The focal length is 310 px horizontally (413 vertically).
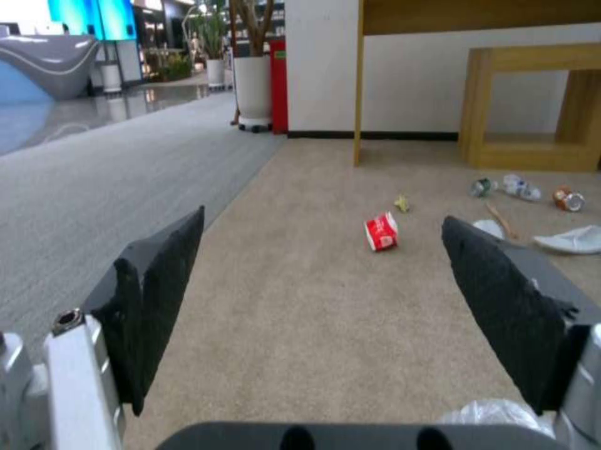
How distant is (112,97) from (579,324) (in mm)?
6998

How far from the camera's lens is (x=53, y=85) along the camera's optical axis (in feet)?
17.936

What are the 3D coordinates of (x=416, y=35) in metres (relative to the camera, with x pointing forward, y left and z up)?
(2.059, -0.784, 0.987)

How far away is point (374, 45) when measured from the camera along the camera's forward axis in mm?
2132

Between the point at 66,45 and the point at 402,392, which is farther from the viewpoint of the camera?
the point at 66,45

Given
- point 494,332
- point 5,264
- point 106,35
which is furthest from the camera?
point 106,35

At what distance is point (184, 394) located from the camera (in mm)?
615

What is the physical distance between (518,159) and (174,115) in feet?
11.344

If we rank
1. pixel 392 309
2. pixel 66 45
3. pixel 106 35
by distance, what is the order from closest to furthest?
1. pixel 392 309
2. pixel 66 45
3. pixel 106 35

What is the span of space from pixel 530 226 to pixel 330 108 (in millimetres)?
1489

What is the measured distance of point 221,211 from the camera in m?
1.338

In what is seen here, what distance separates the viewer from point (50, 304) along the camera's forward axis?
2.822 ft

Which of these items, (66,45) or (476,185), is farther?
(66,45)

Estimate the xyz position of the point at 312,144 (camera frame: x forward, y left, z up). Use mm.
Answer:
(2222, -76, 459)

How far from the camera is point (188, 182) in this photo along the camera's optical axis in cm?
166.9

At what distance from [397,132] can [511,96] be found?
744 millimetres

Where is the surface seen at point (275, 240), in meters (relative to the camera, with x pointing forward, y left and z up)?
(1.110, 0.096, -0.035)

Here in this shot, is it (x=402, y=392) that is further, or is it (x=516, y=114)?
(x=516, y=114)

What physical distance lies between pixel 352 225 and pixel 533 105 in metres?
1.689

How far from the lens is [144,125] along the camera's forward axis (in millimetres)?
3169

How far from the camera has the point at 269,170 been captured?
1.769 m

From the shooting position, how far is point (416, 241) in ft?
3.478

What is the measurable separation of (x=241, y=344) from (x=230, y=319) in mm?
84
